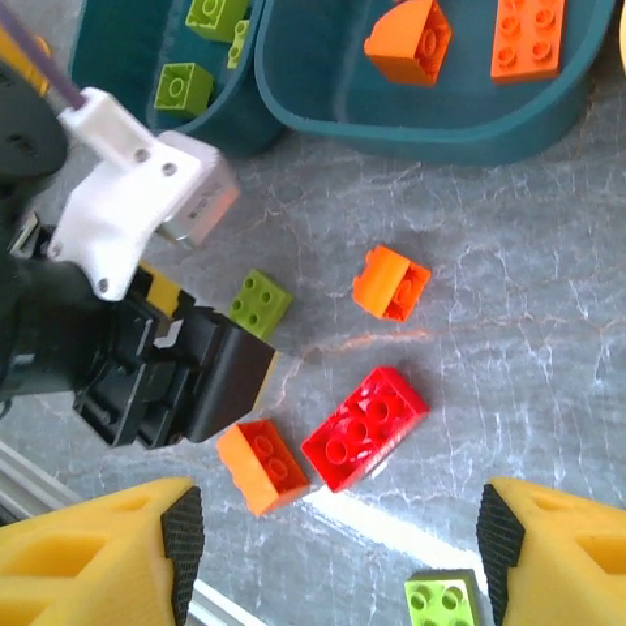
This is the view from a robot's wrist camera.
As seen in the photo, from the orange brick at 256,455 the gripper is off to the right.
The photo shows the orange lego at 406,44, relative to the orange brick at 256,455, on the right.
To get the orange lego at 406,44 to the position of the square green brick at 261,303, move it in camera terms 8.0 cm to the left, 12.8 cm down and 5.2 cm forward.
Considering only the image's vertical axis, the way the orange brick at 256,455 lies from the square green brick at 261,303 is down.
